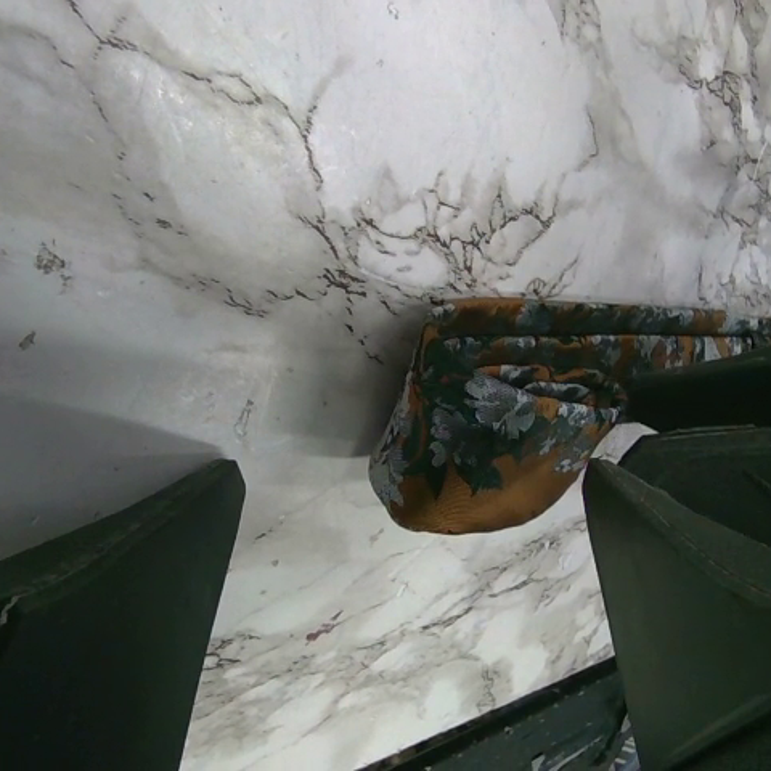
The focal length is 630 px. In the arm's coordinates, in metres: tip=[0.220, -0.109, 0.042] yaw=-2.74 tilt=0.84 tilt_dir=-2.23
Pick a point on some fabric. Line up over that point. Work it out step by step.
Fabric: pixel (511, 397)
Spot straight below the gripper: (411, 472)
Gap right in the image ≈ 0.023 m
Gap up in the image ≈ 0.015 m
Image right, in the arm's axes = (cos(yaw), sin(yaw)) = (cos(-2.74), sin(-2.74)) = (-0.920, -0.391)
Image up, in the arm's axes = (-sin(yaw), cos(yaw)) = (0.391, -0.920)
Move = gap right × image right + gap up × image up = 0.023 × (-0.920, -0.391) + 0.015 × (0.391, -0.920) = (-0.015, -0.023) m
Target = tip + move = (0.220, -0.109) + (-0.015, -0.023) = (0.205, -0.132) m
Length of the move = √((-0.015)² + (-0.023)²) = 0.027 m
Lined up to begin with (within 0.02 m)? 0.027 ≥ 0.02, so no
